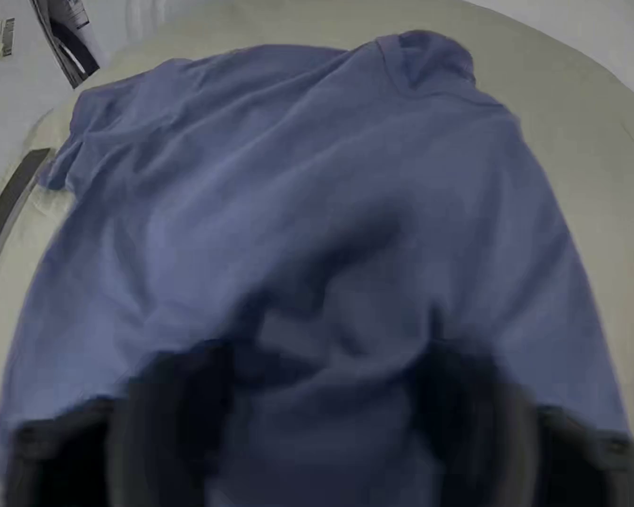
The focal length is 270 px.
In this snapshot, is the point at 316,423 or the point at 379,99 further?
the point at 379,99

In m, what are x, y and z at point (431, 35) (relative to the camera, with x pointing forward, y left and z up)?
(0.186, -0.111, 0.211)

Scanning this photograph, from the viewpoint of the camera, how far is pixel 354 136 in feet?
0.564

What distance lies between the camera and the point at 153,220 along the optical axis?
17.7cm

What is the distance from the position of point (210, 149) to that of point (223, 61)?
0.272ft

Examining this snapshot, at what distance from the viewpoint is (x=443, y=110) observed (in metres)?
0.178

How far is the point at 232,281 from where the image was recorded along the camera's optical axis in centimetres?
14.7

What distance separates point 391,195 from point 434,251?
0.043m

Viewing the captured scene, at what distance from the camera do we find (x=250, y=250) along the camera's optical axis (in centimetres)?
15.1

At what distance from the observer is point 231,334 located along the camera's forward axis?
0.461 feet

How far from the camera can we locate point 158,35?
1.037 feet

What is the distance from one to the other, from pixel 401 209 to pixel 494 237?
0.067m

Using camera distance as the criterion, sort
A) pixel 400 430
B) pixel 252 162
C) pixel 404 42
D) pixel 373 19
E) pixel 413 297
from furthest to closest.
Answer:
pixel 373 19, pixel 404 42, pixel 252 162, pixel 413 297, pixel 400 430

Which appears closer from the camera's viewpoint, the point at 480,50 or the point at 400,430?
the point at 400,430

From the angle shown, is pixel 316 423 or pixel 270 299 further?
pixel 270 299

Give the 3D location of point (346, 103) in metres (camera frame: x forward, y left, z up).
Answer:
(0.182, -0.022, 0.115)

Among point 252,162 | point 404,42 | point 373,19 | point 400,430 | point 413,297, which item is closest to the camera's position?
point 400,430

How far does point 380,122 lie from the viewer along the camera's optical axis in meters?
0.176

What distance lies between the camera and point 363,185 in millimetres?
157

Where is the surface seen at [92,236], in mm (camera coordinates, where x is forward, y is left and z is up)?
(175, 190, 10)

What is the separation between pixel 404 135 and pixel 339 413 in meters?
0.179

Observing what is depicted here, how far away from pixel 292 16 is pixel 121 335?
16.80 inches

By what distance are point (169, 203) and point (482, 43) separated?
0.422 m
